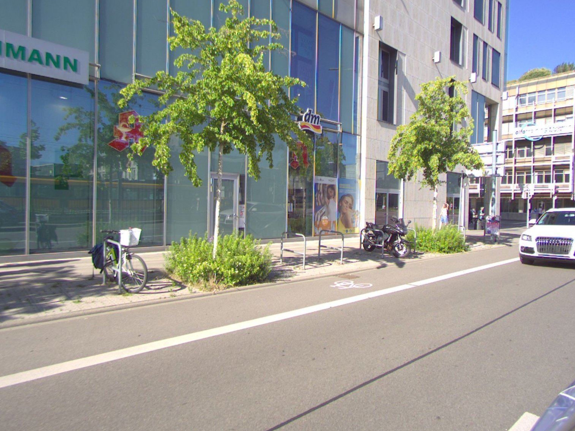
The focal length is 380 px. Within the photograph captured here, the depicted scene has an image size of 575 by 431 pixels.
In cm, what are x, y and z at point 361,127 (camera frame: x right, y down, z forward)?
(342, -394, 1767)

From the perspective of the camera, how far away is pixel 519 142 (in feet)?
204

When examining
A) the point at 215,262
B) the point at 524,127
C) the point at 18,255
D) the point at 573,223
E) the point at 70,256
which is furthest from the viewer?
the point at 524,127

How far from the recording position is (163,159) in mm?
6649

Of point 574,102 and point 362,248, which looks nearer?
point 362,248

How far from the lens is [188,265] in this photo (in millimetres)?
7171

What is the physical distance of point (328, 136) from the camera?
748 inches

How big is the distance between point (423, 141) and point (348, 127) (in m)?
3.82

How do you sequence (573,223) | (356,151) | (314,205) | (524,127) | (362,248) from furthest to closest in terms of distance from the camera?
(524,127), (356,151), (314,205), (362,248), (573,223)

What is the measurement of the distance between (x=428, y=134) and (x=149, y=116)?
10514 millimetres

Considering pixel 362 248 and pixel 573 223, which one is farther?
pixel 362 248

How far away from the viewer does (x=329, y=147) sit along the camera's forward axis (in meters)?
19.4

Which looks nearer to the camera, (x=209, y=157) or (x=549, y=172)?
(x=209, y=157)

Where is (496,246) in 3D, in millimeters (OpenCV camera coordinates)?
(8746, 1241, 16355)

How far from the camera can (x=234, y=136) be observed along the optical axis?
27.7 ft

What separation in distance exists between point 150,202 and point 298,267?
4.87 metres

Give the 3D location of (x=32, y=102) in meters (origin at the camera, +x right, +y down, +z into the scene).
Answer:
(-6.12, -2.60, 8.72)

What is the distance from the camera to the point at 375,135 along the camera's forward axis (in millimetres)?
17859

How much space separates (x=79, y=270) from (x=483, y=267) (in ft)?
32.6

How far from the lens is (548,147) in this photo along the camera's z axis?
5938cm

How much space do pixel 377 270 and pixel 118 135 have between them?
9.06 m

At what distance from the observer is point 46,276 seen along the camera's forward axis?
7.25m

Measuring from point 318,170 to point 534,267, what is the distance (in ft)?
34.4
